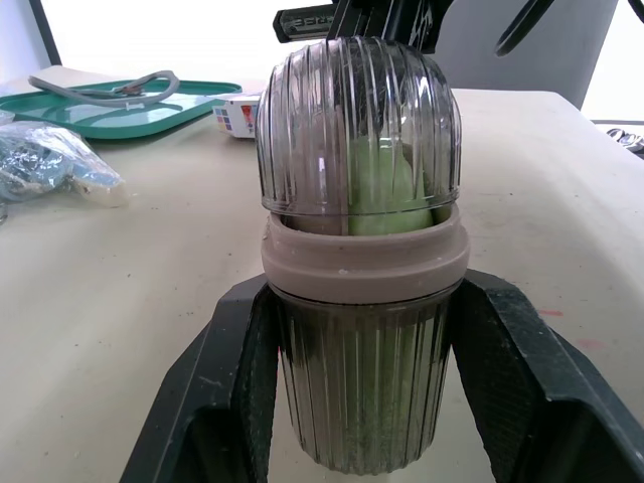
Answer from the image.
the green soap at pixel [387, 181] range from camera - 3 inches
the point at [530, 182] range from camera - 12 inches
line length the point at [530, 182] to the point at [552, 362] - 11 inches
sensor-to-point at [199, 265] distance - 8 inches
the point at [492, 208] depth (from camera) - 10 inches
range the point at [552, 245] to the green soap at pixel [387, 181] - 8 inches
